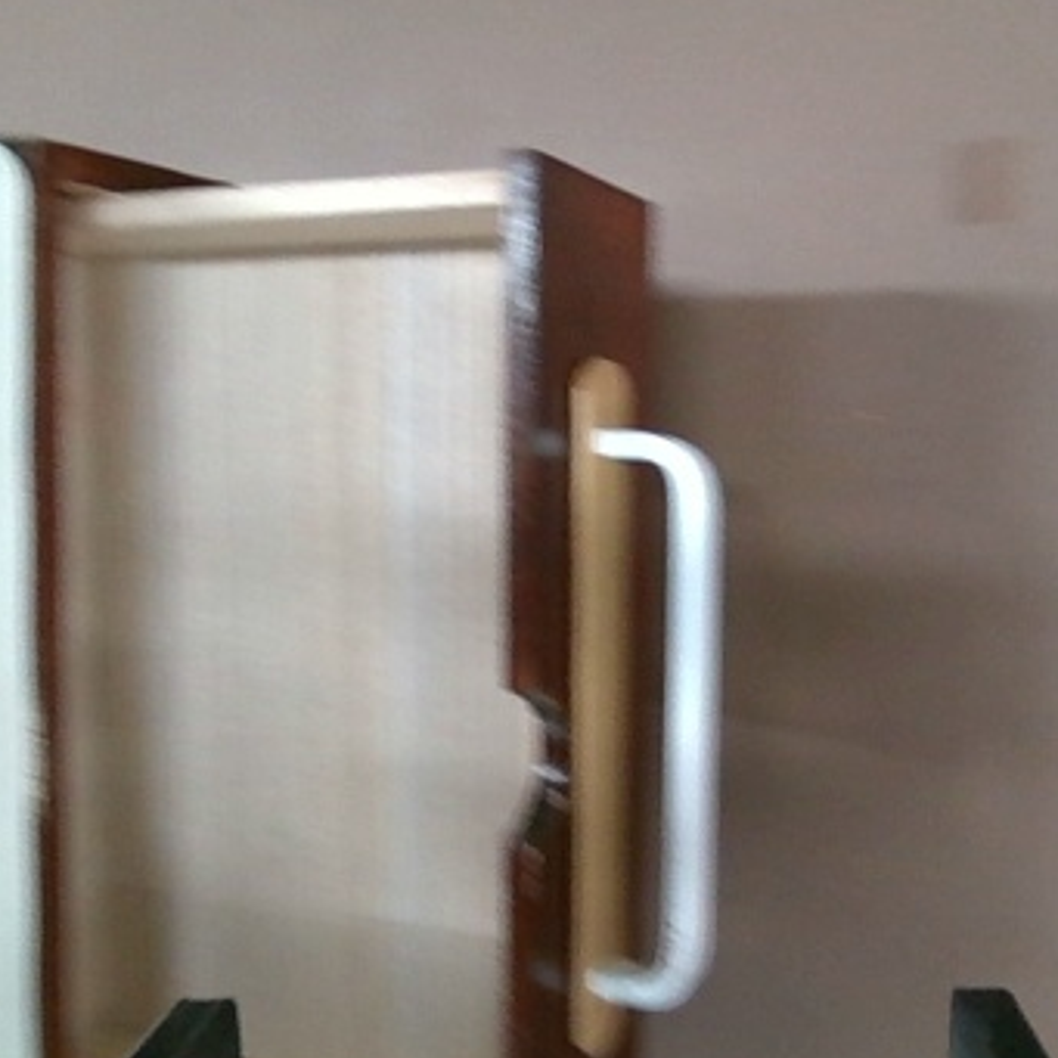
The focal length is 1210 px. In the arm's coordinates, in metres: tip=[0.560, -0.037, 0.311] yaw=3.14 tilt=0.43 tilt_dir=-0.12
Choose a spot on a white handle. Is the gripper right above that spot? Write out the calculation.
White handle: at (656, 985)
Spot straight below the gripper: (988, 616)
Error right in the picture ≈ -0.075 m
Error up in the picture ≈ -0.098 m
Picture right, in the arm's axes = (cos(yaw), sin(yaw)) = (cos(3.14), sin(3.14)) = (-1.000, 0.002)
Picture up, in the arm's axes = (-sin(yaw), cos(yaw)) = (-0.002, -1.000)
Move = error right × picture right + error up × picture up = -0.075 × (-1.000, 0.002) + (-0.098) × (-0.002, -1.000) = (0.075, 0.098) m
New position = tip + move = (0.560, -0.037) + (0.075, 0.098) = (0.635, 0.061) m
Distance to move = √(0.075² + 0.098²) = 0.123 m
Lined up (within 0.02 m)? 0.123 ≥ 0.02, so no
